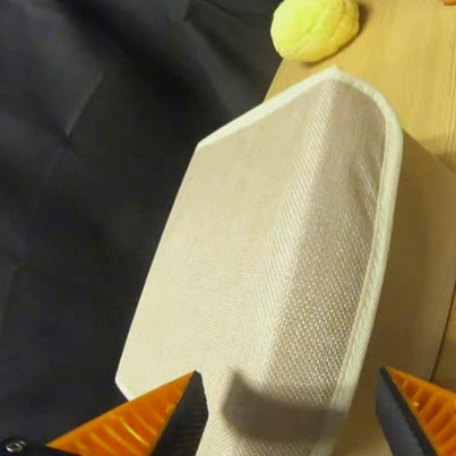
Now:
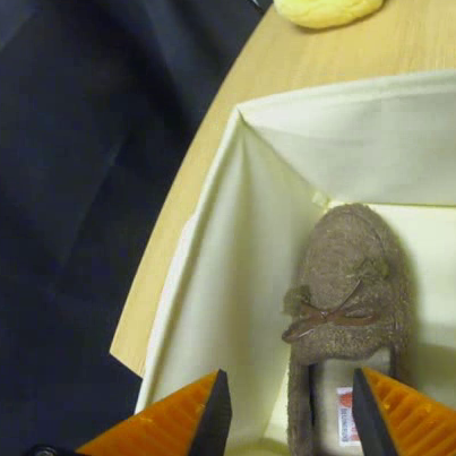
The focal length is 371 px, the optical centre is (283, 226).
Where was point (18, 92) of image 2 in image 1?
[102, 144]
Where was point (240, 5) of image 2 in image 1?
hidden
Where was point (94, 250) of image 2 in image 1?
hidden
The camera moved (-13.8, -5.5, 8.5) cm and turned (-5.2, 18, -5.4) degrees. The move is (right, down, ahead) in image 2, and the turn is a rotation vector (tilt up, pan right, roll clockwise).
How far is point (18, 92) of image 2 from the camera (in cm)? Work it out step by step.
In image 1: (102, 144)
Lens distortion: too large to triangulate
Estimated depth ~ 55.4 cm
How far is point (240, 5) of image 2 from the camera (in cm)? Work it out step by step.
In image 1: hidden, so can't triangulate
Estimated depth ~ 82.3 cm
